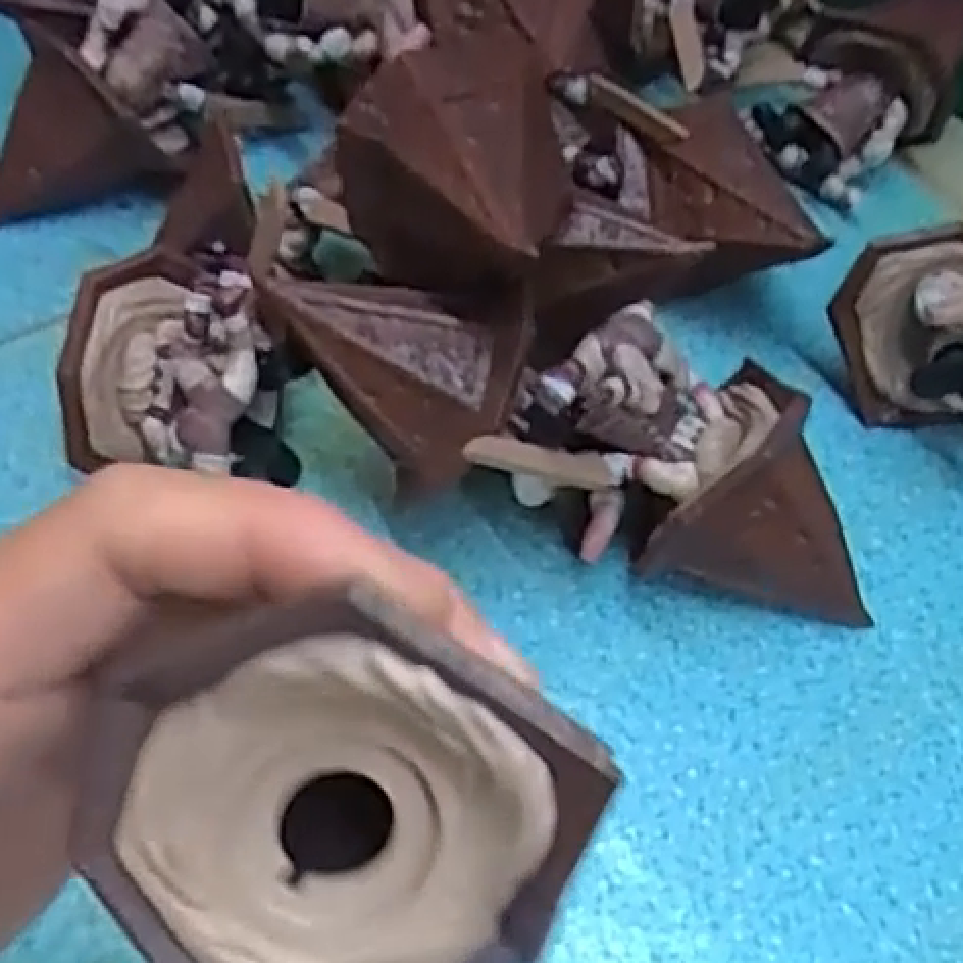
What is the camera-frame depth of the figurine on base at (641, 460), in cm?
30.5
